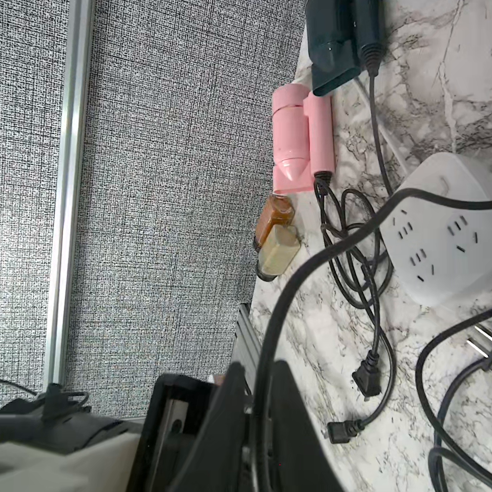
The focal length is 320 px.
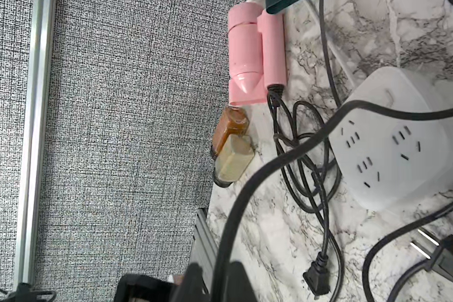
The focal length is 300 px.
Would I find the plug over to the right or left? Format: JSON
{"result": "right"}

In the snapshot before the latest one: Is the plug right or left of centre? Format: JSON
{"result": "right"}

